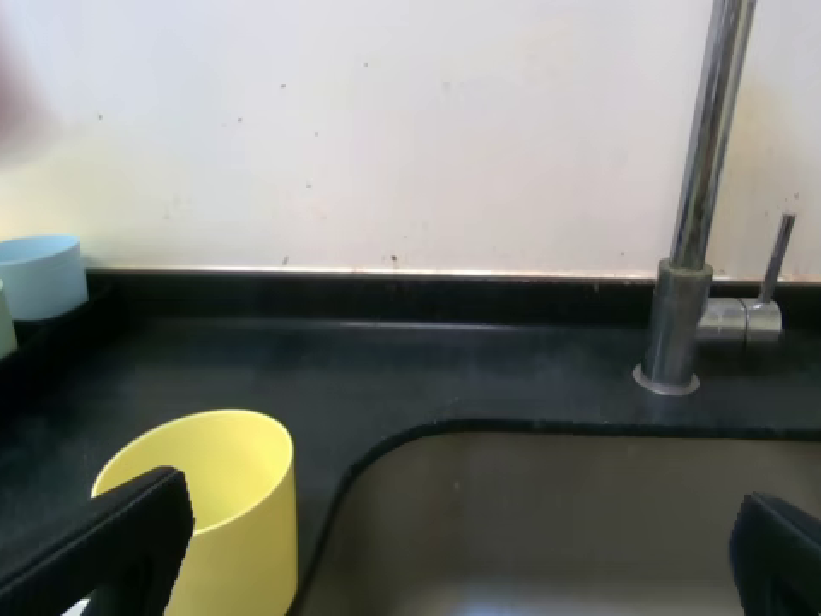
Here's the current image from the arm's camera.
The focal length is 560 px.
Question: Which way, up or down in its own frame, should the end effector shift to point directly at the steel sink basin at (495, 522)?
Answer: down

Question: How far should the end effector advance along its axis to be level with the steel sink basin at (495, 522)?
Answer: 0.207 metres

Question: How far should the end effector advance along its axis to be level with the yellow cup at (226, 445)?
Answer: 0.129 metres

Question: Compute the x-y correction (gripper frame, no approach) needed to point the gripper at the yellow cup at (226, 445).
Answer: left by 0.112 metres and down by 0.102 metres

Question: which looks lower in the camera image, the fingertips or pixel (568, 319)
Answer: the fingertips

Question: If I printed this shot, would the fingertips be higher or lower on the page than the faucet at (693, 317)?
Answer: lower

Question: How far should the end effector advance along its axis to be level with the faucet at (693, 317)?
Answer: 0.280 metres

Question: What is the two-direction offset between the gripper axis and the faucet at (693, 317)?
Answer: right by 0.159 metres and down by 0.113 metres

